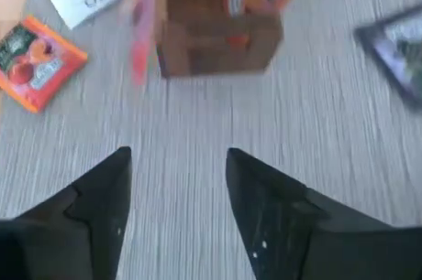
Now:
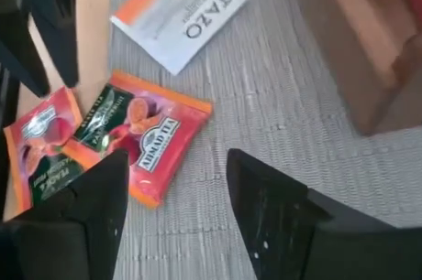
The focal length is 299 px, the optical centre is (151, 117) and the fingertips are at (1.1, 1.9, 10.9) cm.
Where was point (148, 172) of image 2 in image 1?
[35, 90]
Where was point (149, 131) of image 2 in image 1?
[42, 63]
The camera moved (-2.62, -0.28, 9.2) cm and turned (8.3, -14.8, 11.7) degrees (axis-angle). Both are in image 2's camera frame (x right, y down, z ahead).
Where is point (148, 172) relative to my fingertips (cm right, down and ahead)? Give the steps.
Same point in image 1: (35, 90)
Lens distortion: small
Without the rotation = (35, 90) rotated by (-8.3, 14.8, -11.7) degrees = (118, 149)
Parallax in x = 118 - 148 = -30 px
Pixels from centre = 118 - 151 = -33 px
Depth = (focal length · move right - pixels from centre · move ahead) / parallax = (299 · (-2.62) - (-33) · 9.2) / (-30) = (-783.38 - (-303.6)) / (-30) = -479.78 / (-30) = 16.0 cm
Right of the camera = (x - centre x) · depth / focal length = (148 - 151) · 16.0 / 299 = -0.2 cm
Down from the camera = (y - centre y) · depth / focal length = (172 - 117) · 16.0 / 299 = 2.9 cm
Offset = (right, down, depth) - fingertips = (-0.2, 2.9, 16.0) - (1.1, 1.9, 10.9) = (-1.3, 1.0, 5.1) cm
Between the fingers? no
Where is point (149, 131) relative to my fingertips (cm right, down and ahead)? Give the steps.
Same point in image 1: (42, 63)
Lens distortion: small
Without the rotation = (42, 63) rotated by (-8.3, 14.8, -11.7) degrees = (120, 123)
Parallax in x = 120 - 149 = -29 px
Pixels from centre = 120 - 151 = -31 px
Depth = (focal length · move right - pixels from centre · move ahead) / parallax = (299 · (-2.62) - (-31) · 9.2) / (-29) = (-783.38 - (-285.2)) / (-29) = -498.18 / (-29) = 17.2 cm
Right of the camera = (x - centre x) · depth / focal length = (149 - 151) · 17.2 / 299 = -0.1 cm
Down from the camera = (y - centre y) · depth / focal length = (131 - 117) · 17.2 / 299 = 0.8 cm
Offset = (right, down, depth) - fingertips = (-0.1, 0.8, 17.2) - (1.1, 1.9, 10.9) = (-1.2, -1.1, 6.3) cm
Between the fingers? no
